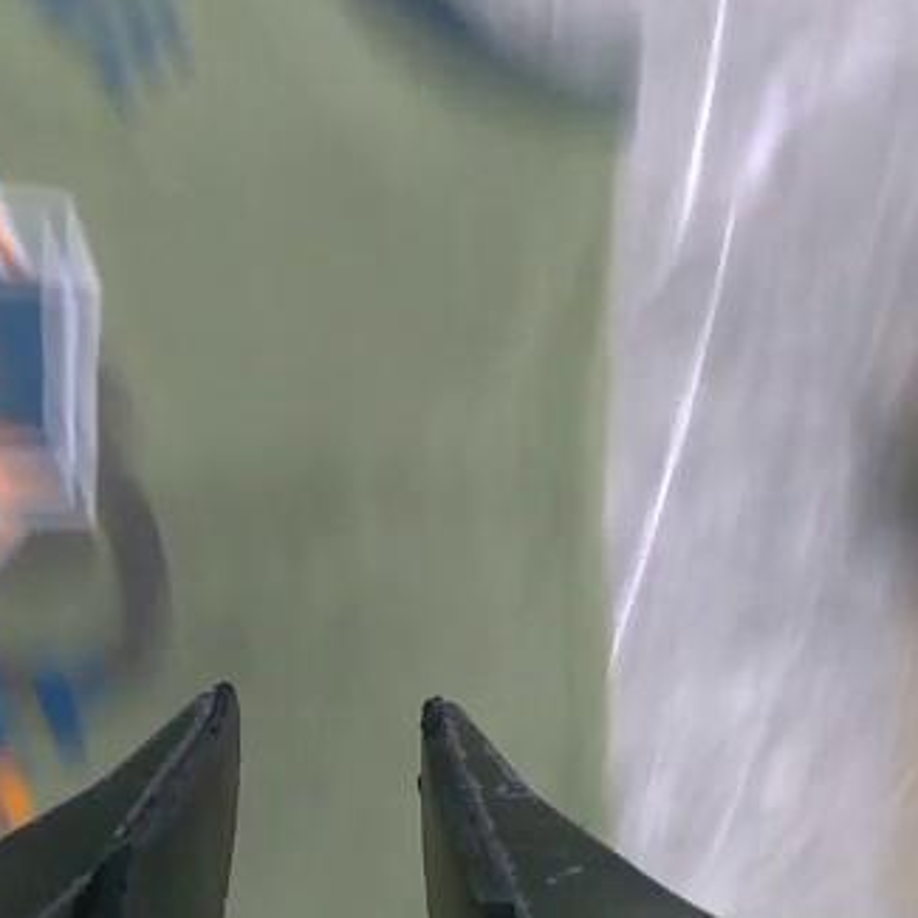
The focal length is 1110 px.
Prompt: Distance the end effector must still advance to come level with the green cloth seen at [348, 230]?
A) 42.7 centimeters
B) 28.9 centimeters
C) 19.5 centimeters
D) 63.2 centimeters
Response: C) 19.5 centimeters

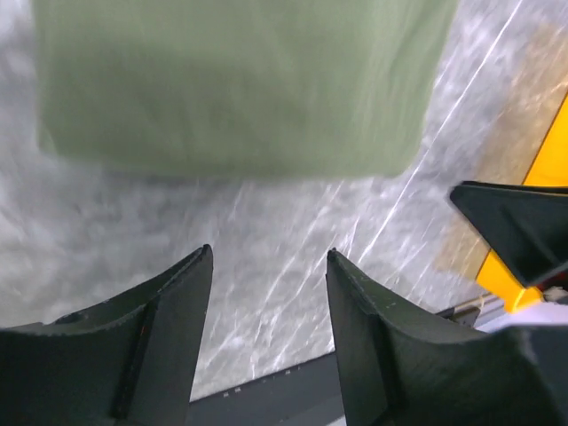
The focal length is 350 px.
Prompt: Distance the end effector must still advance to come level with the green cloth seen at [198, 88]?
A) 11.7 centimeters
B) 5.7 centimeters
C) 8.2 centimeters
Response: B) 5.7 centimeters

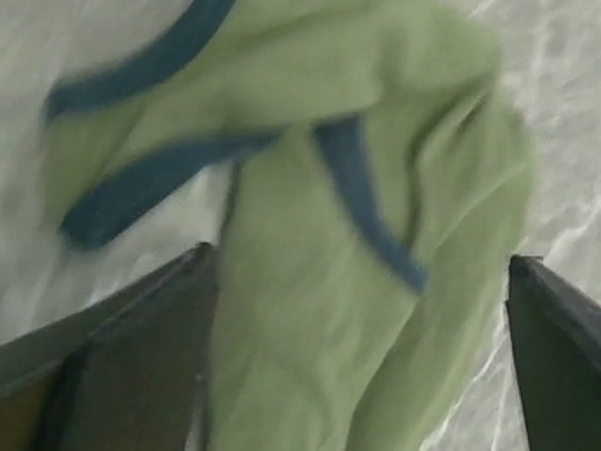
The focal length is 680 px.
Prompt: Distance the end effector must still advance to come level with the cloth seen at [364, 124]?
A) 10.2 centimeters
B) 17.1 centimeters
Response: B) 17.1 centimeters

